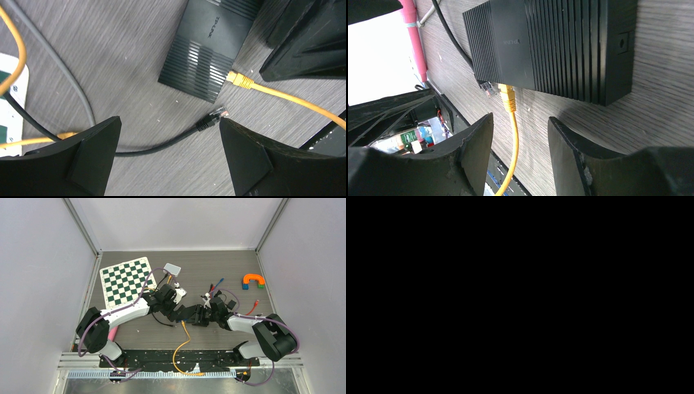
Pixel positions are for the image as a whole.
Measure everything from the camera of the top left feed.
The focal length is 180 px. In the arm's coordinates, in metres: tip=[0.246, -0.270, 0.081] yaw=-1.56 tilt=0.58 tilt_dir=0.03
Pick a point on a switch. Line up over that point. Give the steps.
Switch: at (208, 45)
Going straight down, the gripper lands at: (171, 97)
Offset right in the picture ≈ 0.038 m
Offset up in the picture ≈ 0.062 m
Picture right, in the arm's axes = (cos(yaw), sin(yaw)) = (cos(-1.56), sin(-1.56)) = (0.011, -1.000)
Picture up, in the arm's axes = (-sin(yaw), cos(yaw)) = (1.000, 0.011)
Move = offset right * picture right + offset up * picture up = 0.038 * (0.011, -1.000) + 0.062 * (1.000, 0.011) = (0.062, -0.037) m
Goal = tip + move = (0.246, -0.270) + (0.062, -0.037) = (0.308, -0.307) m
Length of the move = sqrt(0.062^2 + (-0.037)^2) = 0.072 m
Lined up to begin with (within 0.02 m)? 0.072 >= 0.02, so no
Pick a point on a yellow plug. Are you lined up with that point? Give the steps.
Yellow plug: at (239, 80)
Going straight down, the gripper lands at: (171, 97)
Offset right in the picture ≈ 0.077 m
Offset up in the picture ≈ 0.024 m
Picture right, in the arm's axes = (cos(yaw), sin(yaw)) = (cos(-1.56), sin(-1.56)) = (0.011, -1.000)
Picture up, in the arm's axes = (-sin(yaw), cos(yaw)) = (1.000, 0.011)
Move = offset right * picture right + offset up * picture up = 0.077 * (0.011, -1.000) + 0.024 * (1.000, 0.011) = (0.025, -0.077) m
Goal = tip + move = (0.246, -0.270) + (0.025, -0.077) = (0.271, -0.347) m
Length of the move = sqrt(0.025^2 + (-0.077)^2) = 0.081 m
Lined up (within 0.02 m)? 0.081 >= 0.02, so no
